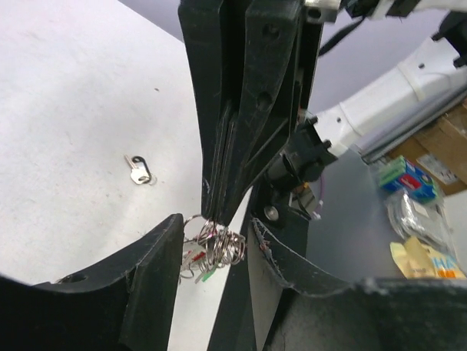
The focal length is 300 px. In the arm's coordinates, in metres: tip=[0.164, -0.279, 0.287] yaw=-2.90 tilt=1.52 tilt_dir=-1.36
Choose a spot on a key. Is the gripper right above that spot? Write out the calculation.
Key: at (139, 176)
Spot straight below the gripper: (116, 324)
Gap right in the image ≈ -0.011 m, ignoring height (the point only appears right of the landing spot because of the viewpoint)
Gap up in the image ≈ 0.207 m
Image right, in the arm's axes = (cos(yaw), sin(yaw)) = (cos(-2.90), sin(-2.90)) = (-0.971, -0.239)
Image up, in the arm's axes = (-sin(yaw), cos(yaw)) = (0.239, -0.971)
Move = gap right · image right + gap up · image up = -0.011 · (-0.971, -0.239) + 0.207 · (0.239, -0.971) = (0.060, -0.198) m
Goal = tip + move = (0.164, -0.279) + (0.060, -0.198) = (0.224, -0.477) m
Length of the move = √(0.060² + (-0.198)²) = 0.207 m
Lined up (within 0.02 m)? 0.207 ≥ 0.02, so no
